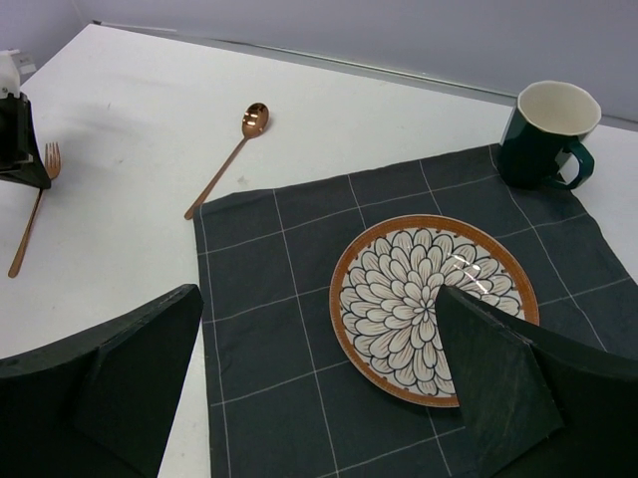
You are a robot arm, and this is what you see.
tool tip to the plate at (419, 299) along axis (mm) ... 146
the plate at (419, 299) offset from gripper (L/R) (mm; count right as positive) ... 110
